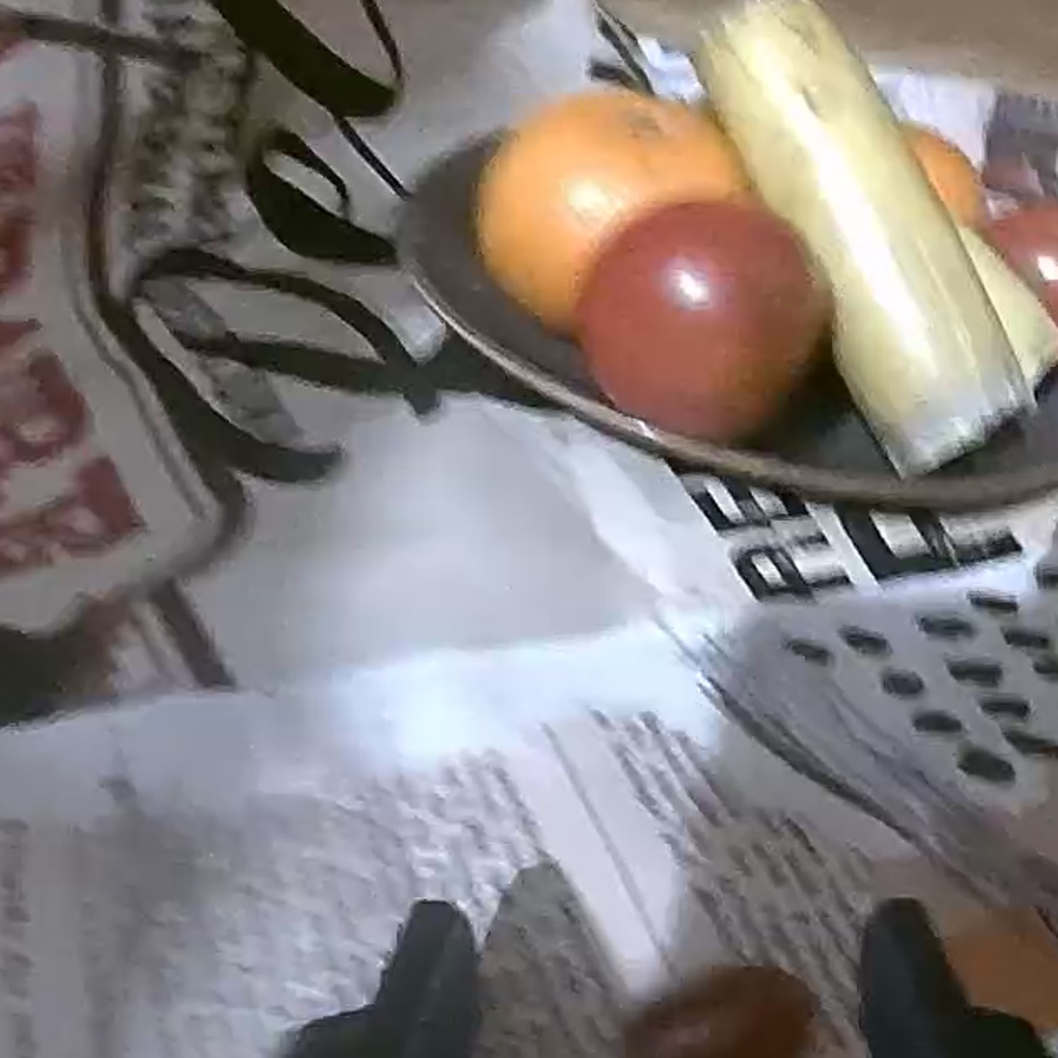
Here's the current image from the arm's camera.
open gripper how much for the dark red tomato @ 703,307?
About 0.042 m.
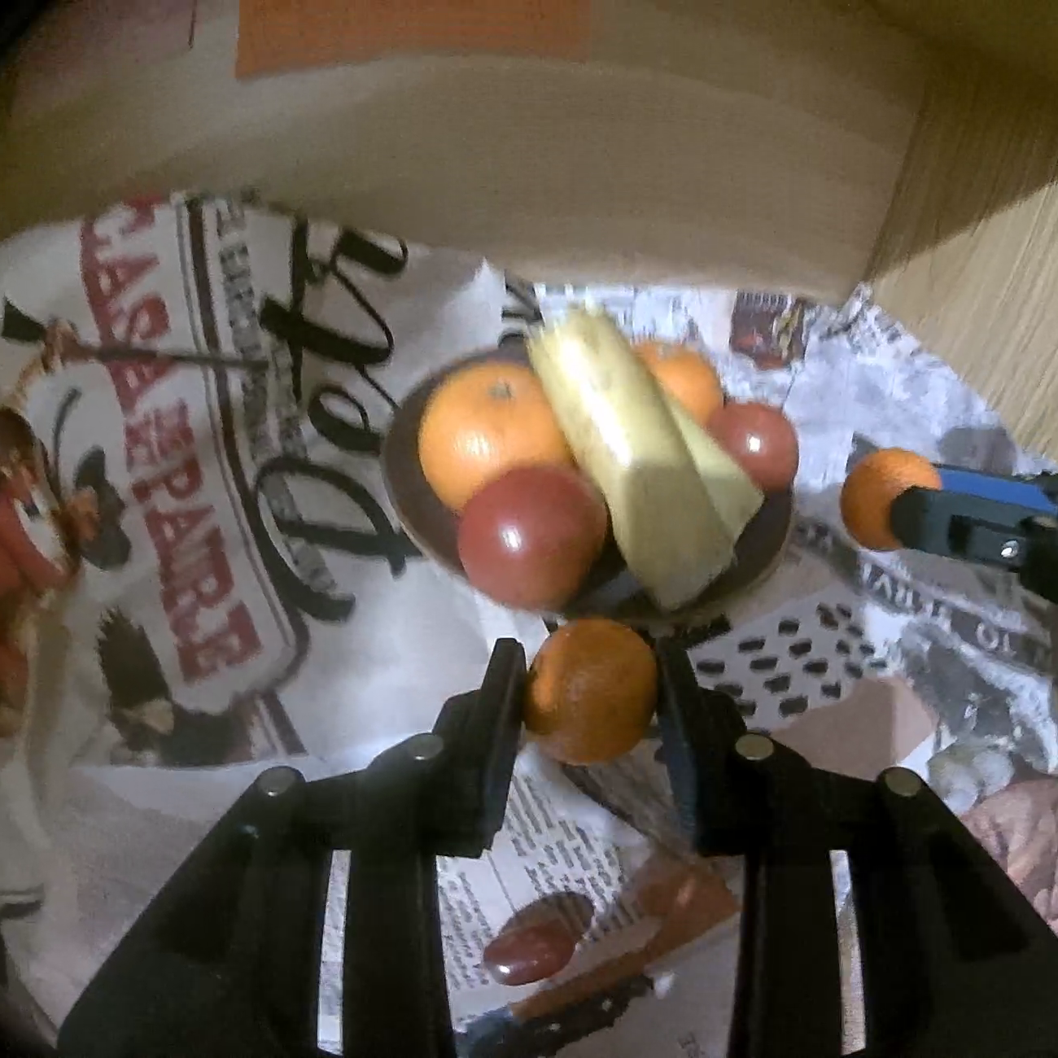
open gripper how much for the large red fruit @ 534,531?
About 0.041 m.
